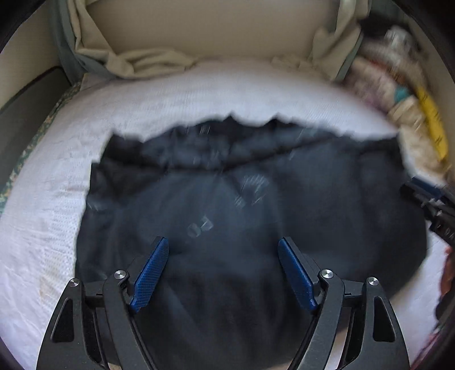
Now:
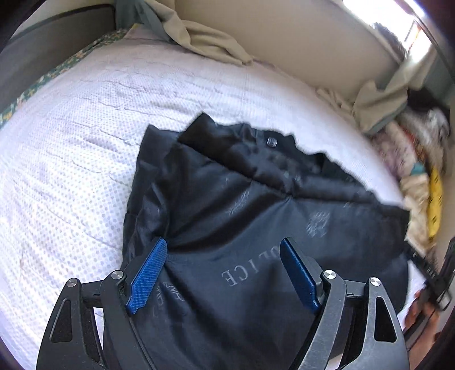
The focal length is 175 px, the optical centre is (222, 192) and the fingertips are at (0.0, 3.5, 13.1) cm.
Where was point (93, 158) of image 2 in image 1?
[73, 201]
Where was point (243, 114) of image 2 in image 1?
[185, 116]
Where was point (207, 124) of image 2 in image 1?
[117, 142]
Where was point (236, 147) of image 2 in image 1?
[145, 152]
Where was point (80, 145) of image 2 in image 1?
[64, 195]
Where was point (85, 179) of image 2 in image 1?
[70, 218]
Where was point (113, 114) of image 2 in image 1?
[82, 162]
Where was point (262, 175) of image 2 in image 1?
[177, 164]
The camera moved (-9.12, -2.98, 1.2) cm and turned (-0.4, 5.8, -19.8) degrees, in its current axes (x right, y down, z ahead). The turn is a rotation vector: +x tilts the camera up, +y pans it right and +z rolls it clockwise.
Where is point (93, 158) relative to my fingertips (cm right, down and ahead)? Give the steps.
In image 1: (73, 201)
Lens distortion: too large to triangulate
Depth ≈ 16.8 cm
Right of the camera ≈ -15.8 cm
Down from the camera ≈ -4.2 cm
Offset = (right, down, depth) − fingertips = (-15.8, -4.2, 16.8) − (0.0, 3.5, 13.1) = (-15.8, -7.7, 3.7) cm
If I closed now, would that point be between the fingertips? no
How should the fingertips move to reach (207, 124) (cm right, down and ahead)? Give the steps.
In image 1: (117, 142)
Lens distortion: too large to triangulate
Depth ≈ 13.6 cm
Right of the camera ≈ -1.2 cm
Down from the camera ≈ -5.6 cm
Offset = (right, down, depth) − fingertips = (-1.2, -5.6, 13.6) − (0.0, 3.5, 13.1) = (-1.2, -9.1, 0.5) cm
If I closed now, would that point be between the fingertips? no
